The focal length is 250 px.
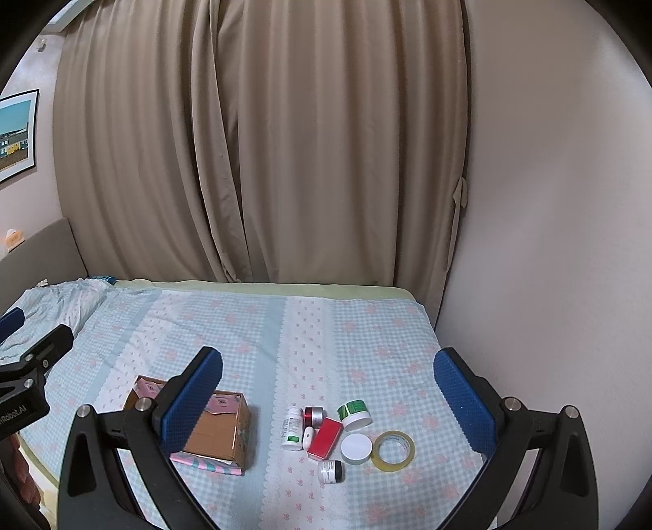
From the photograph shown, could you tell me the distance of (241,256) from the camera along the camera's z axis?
1.048 meters

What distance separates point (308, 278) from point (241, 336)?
0.383 meters

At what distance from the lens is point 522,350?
1.745 ft

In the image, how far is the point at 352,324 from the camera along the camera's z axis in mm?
834

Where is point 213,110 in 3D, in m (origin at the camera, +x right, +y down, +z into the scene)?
(-0.402, -0.596, 0.706)

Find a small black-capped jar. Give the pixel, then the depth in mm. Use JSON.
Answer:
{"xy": [331, 471], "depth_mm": 397}

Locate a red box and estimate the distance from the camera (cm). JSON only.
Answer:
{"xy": [325, 438], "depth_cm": 47.4}

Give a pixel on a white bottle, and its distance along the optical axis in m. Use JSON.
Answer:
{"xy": [292, 428], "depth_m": 0.493}

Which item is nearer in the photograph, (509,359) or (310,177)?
(509,359)

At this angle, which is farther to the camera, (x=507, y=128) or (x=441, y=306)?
(x=441, y=306)

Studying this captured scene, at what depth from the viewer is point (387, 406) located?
57.1cm

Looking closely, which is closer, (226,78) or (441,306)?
(226,78)

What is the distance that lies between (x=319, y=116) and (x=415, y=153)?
370mm

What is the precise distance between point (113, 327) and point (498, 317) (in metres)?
1.464

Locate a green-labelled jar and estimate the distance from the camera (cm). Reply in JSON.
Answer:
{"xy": [353, 413], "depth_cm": 50.7}

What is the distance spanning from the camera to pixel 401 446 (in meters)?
0.473

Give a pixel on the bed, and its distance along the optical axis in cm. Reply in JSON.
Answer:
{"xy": [261, 326], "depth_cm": 82.3}

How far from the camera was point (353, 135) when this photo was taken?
77.6 centimetres

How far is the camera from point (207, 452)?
0.432m

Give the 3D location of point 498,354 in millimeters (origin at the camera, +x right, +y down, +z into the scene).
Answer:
(561, 255, 640)

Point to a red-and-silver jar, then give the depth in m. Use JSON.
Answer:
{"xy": [314, 415], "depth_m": 0.510}

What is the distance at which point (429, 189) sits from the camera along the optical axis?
873 mm

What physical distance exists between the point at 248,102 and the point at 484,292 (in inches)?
41.90
